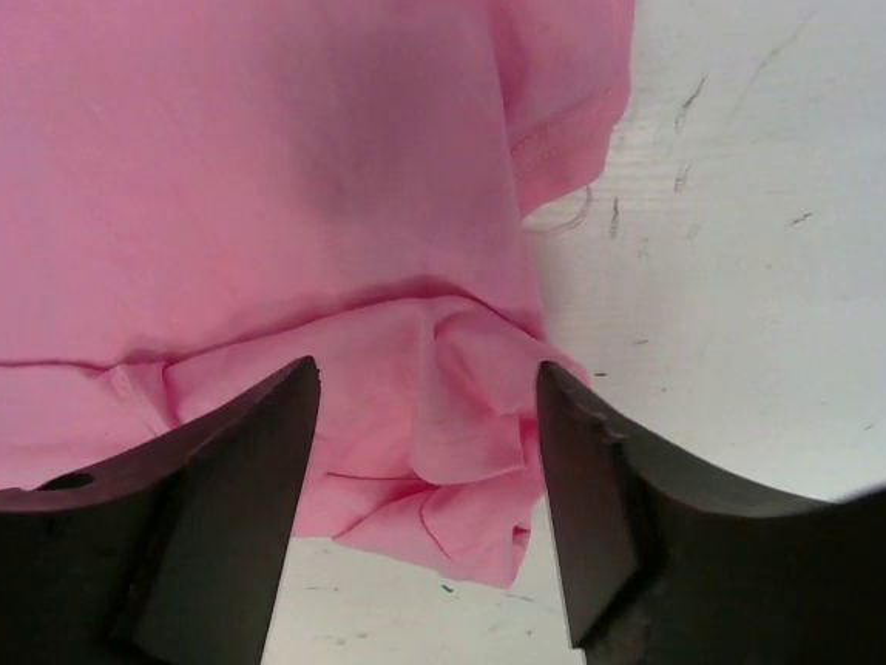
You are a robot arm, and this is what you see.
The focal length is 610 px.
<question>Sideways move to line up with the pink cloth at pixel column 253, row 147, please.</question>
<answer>2.3in left</answer>
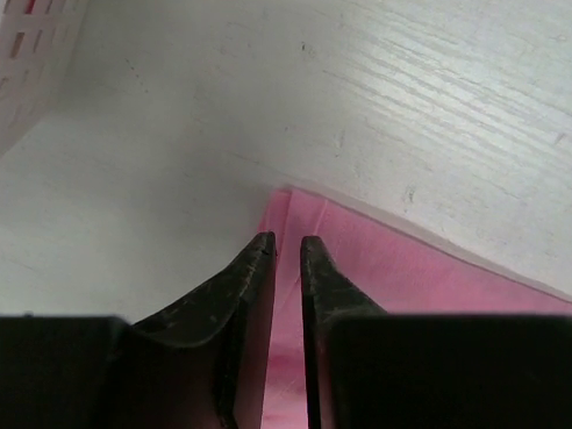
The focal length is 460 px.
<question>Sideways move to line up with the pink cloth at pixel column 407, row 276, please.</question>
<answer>1.8in right</answer>
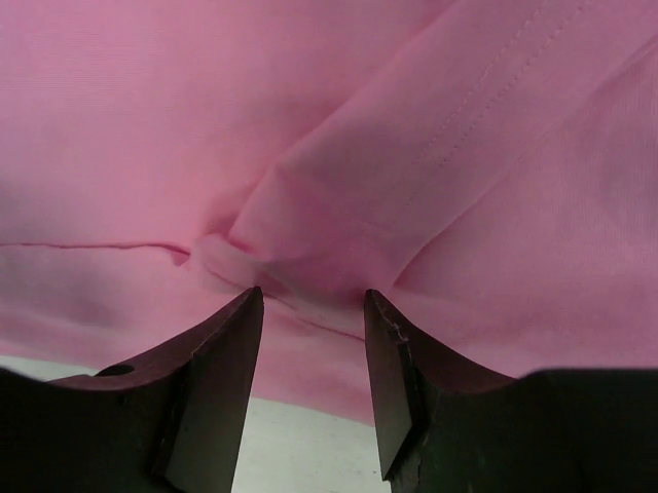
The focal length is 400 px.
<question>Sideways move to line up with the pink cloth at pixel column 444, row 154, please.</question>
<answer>1.7in right</answer>
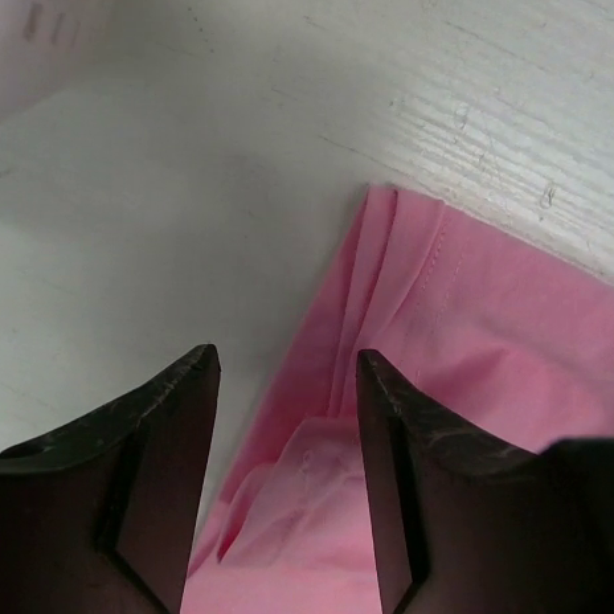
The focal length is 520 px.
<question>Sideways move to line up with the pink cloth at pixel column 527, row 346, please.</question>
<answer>2.8in right</answer>
